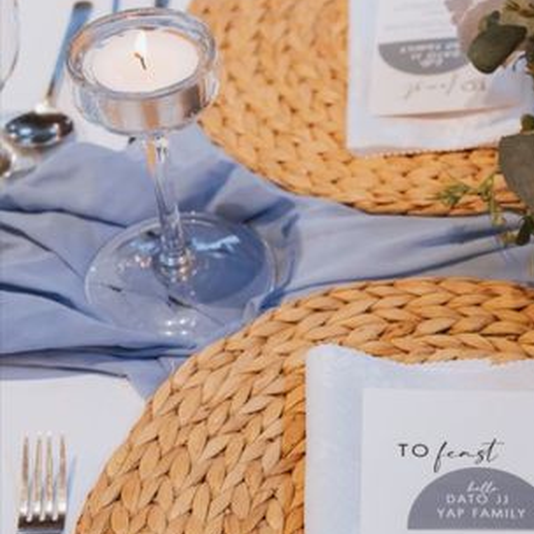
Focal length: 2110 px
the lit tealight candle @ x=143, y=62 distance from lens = 1.22 metres
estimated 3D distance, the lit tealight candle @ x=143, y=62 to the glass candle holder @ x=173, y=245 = 0.12 metres
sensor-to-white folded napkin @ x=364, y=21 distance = 1.43 metres
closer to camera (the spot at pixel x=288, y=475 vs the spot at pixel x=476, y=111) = The spot at pixel x=288, y=475
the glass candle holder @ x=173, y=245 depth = 1.29 metres
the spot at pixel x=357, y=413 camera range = 1.15 metres
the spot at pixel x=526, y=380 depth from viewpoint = 1.17 metres
